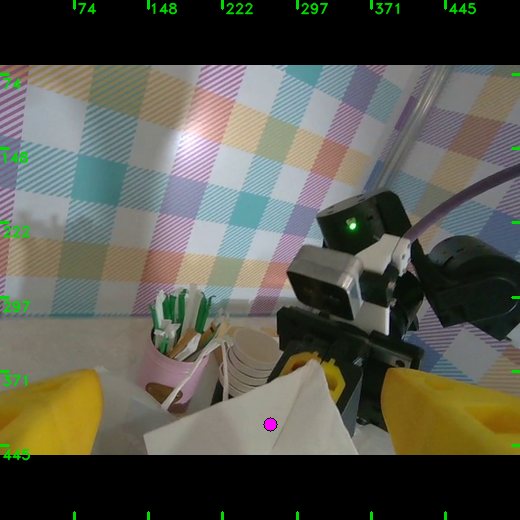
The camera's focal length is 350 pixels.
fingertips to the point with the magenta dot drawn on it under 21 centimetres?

Yes.

